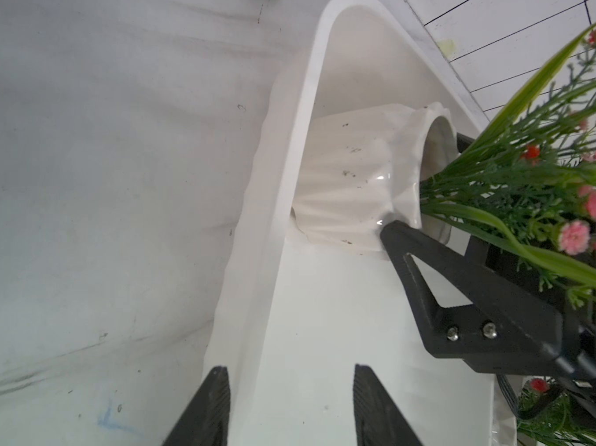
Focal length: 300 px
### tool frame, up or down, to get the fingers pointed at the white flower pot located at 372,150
Up

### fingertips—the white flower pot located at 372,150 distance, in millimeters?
108mm

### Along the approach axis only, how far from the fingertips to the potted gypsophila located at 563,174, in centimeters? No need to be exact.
4cm

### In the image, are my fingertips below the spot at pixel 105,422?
No

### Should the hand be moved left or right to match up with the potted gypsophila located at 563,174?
Right

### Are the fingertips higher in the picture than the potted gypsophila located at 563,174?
No

